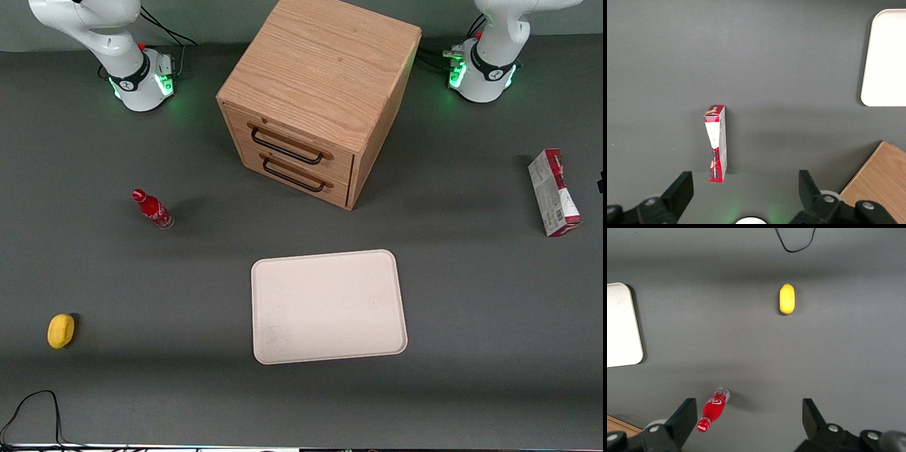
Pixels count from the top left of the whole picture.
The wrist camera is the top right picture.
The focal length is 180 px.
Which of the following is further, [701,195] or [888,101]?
[701,195]

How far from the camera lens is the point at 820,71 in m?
0.53

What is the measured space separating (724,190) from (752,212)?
0.463ft

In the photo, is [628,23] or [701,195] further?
[701,195]

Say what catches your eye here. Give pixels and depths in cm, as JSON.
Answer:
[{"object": "cookie box", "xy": [717, 142], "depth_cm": 48.7}]

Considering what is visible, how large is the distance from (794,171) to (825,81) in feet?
1.05

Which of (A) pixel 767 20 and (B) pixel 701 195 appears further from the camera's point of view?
(B) pixel 701 195

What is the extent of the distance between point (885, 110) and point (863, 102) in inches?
3.12

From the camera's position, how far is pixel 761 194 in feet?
2.16

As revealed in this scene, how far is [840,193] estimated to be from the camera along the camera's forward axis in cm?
65.1

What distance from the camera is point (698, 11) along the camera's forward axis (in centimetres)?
48.9

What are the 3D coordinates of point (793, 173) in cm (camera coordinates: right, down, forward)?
(12.4, 20.8, 63.2)

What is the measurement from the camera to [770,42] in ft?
1.68

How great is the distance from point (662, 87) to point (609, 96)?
0.17m

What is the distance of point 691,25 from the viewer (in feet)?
1.64

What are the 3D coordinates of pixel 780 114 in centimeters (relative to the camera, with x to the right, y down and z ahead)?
(7.1, -0.1, 57.1)

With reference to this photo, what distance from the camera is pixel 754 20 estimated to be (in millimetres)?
494

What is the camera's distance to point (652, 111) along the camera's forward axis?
22.47 inches
